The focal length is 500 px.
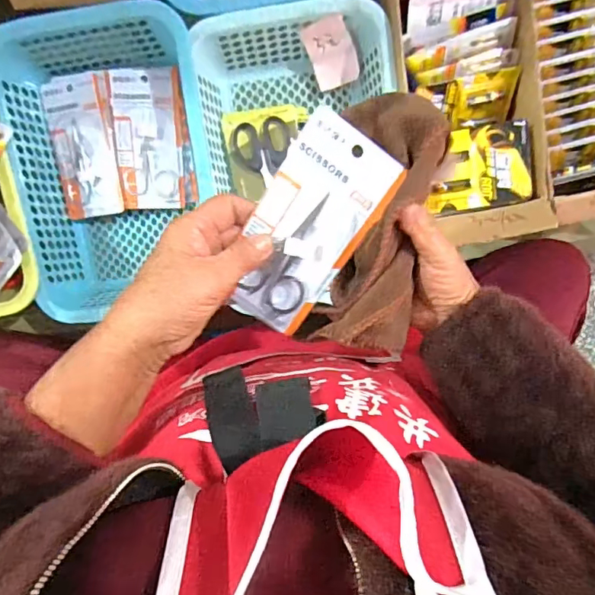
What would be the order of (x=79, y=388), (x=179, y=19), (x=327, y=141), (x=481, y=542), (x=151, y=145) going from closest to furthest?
(x=481, y=542), (x=79, y=388), (x=327, y=141), (x=179, y=19), (x=151, y=145)

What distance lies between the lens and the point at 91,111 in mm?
611

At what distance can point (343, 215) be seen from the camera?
1.189ft

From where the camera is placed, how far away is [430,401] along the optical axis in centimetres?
40.6

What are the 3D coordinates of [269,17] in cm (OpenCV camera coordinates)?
(-2.7, -27.9, 55.0)

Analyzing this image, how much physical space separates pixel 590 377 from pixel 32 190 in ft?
1.909

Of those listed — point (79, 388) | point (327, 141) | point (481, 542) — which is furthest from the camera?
point (327, 141)

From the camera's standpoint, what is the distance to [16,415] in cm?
29.3

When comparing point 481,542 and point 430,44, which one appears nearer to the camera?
point 481,542

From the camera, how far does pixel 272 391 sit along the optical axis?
0.282 meters

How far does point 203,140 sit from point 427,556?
48.7 centimetres

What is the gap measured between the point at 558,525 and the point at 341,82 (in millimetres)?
538

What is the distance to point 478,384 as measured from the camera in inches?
14.00

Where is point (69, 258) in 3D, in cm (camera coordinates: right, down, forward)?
(-27.0, -4.2, 62.0)

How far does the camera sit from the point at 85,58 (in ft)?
1.967

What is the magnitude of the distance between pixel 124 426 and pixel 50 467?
0.057 meters

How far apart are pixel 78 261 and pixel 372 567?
0.559m

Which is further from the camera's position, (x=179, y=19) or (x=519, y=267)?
(x=519, y=267)

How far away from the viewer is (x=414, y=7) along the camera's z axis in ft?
1.814

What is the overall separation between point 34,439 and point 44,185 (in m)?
0.400

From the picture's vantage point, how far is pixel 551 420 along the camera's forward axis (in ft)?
1.072

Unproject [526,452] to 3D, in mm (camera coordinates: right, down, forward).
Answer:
(160, 109, 336)

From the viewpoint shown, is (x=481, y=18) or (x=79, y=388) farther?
(x=481, y=18)
